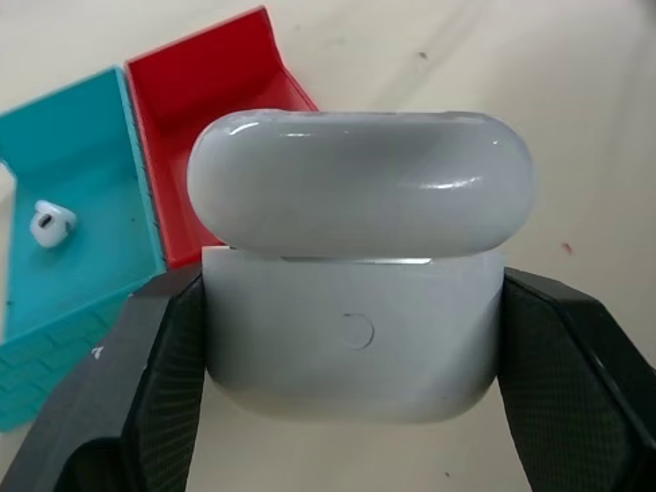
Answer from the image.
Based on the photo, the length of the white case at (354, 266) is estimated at 48 millimetres.
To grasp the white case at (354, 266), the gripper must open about 25 millimetres.
